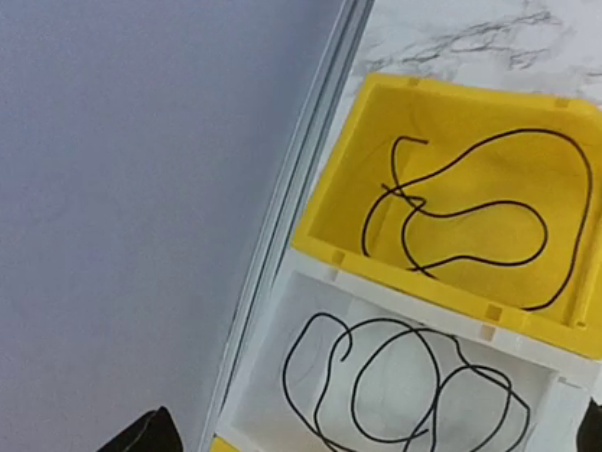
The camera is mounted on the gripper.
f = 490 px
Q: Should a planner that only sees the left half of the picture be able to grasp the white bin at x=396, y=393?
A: No.
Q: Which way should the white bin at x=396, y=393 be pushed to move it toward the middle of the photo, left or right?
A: Left.
